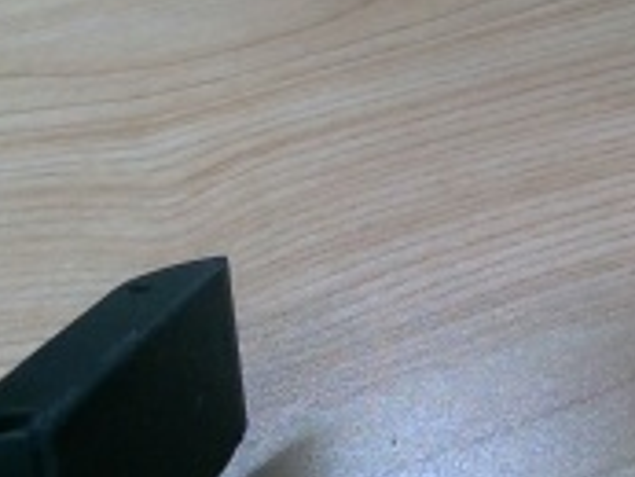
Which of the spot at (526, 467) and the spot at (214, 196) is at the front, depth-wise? The spot at (526, 467), it seems.
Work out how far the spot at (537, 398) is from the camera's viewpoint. The spot at (537, 398) sits about 13.3 cm away.
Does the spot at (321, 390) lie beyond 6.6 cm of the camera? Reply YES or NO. YES
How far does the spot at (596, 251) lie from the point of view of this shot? Approximately 14.5 cm.
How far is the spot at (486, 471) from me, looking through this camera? Close to 12.7 cm.
